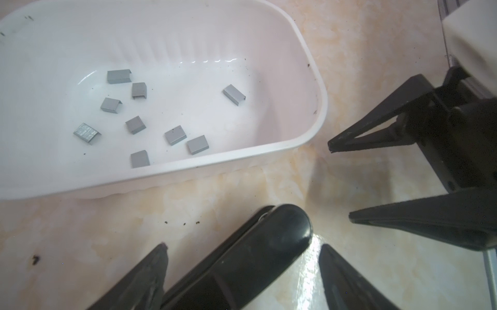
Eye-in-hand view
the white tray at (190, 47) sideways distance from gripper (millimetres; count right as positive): -59
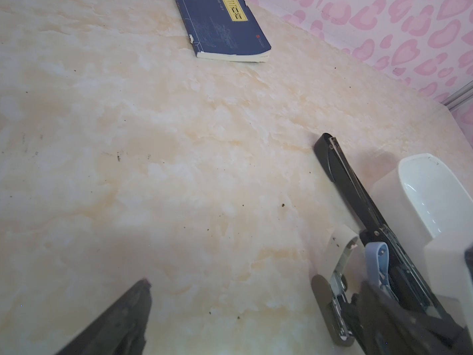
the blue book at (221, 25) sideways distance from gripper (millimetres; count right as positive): -45
